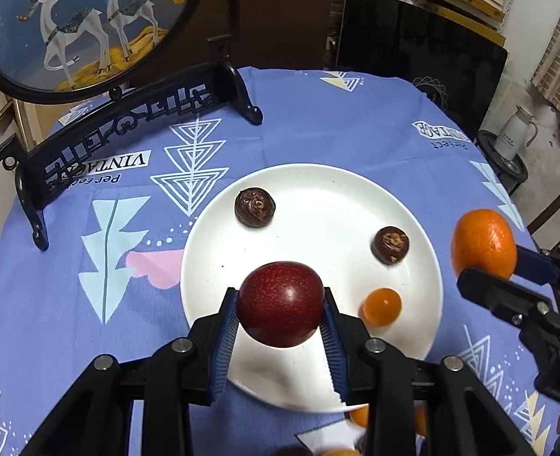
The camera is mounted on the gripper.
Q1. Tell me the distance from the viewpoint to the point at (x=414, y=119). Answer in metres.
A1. 0.43

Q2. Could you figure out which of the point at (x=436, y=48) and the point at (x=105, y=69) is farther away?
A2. point at (x=436, y=48)

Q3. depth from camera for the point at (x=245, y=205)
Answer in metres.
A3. 0.27

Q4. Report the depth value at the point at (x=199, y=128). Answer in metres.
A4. 0.39

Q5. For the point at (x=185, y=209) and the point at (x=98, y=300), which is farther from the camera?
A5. point at (x=185, y=209)

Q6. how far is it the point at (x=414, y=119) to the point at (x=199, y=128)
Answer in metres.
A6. 0.39

